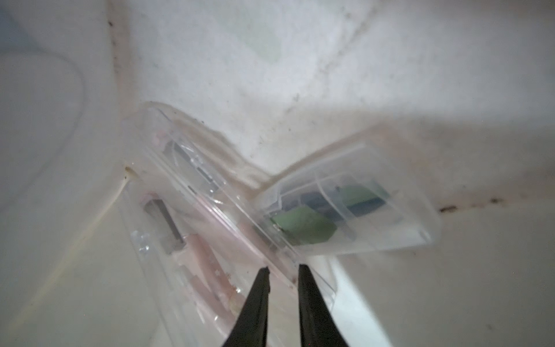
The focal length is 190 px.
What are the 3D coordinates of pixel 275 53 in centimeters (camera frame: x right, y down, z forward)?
(-0.1, -3.6, 6.4)

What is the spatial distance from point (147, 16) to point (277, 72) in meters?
0.05

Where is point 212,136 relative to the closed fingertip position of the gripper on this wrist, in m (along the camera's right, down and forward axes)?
(-0.034, -0.067, 0.004)

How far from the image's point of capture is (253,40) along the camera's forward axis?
0.07 metres

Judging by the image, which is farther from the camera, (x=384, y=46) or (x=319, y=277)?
(x=319, y=277)

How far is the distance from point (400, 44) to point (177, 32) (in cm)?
7.5

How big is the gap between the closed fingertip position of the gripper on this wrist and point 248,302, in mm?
26

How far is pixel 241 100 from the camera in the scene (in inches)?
3.14

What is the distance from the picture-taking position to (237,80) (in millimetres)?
75

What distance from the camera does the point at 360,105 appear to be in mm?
62

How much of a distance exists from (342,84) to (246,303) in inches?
3.11

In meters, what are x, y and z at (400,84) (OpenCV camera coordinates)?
(0.034, -0.023, 0.054)

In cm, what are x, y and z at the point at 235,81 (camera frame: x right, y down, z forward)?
(-1.7, -3.3, 7.6)

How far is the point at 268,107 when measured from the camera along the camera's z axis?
0.250 feet

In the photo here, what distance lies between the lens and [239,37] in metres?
0.07

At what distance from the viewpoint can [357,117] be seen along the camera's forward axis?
0.210ft

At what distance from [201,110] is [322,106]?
0.06 metres

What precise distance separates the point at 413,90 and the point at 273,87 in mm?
43

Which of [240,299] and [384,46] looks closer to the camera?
[384,46]

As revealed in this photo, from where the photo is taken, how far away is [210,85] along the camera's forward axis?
82 millimetres

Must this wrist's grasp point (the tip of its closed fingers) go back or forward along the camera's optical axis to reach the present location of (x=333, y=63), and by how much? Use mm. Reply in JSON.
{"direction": "back", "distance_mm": 37}

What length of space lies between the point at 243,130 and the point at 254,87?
20mm

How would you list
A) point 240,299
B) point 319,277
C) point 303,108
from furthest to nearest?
point 240,299 → point 319,277 → point 303,108

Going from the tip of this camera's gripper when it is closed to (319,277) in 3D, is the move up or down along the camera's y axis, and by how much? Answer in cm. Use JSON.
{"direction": "down", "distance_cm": 2.6}

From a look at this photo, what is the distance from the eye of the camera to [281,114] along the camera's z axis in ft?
0.25

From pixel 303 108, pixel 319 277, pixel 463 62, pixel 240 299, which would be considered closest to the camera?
pixel 463 62

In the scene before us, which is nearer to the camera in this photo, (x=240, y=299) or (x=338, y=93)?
(x=338, y=93)
